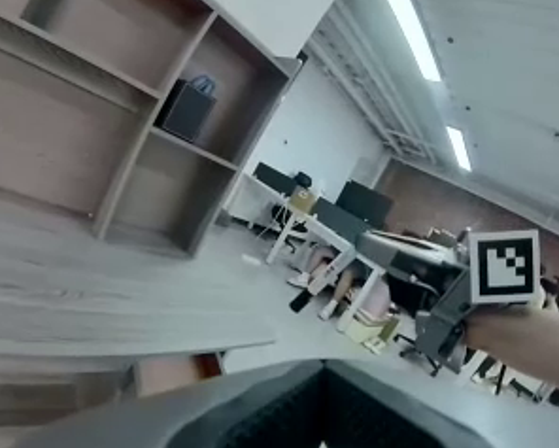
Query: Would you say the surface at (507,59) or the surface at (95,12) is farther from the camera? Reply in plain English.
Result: Between the surface at (95,12) and the surface at (507,59), the one that lies farther from the camera is the surface at (507,59).
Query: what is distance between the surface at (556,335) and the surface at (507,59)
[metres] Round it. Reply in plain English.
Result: distance from the surface at (556,335) to the surface at (507,59) is roughly 2.8 metres
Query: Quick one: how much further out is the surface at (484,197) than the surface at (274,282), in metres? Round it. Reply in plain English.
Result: Measured from the camera, the surface at (484,197) sits behind the surface at (274,282) by 1.5 metres.
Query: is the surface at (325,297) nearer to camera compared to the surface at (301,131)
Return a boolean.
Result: true
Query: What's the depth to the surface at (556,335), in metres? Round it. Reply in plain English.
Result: Looking through the camera, the surface at (556,335) is about 0.2 metres away.
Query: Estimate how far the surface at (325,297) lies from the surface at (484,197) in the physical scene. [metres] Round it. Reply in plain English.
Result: The 3D distance between the surface at (484,197) and the surface at (325,297) comes to 3.6 metres.
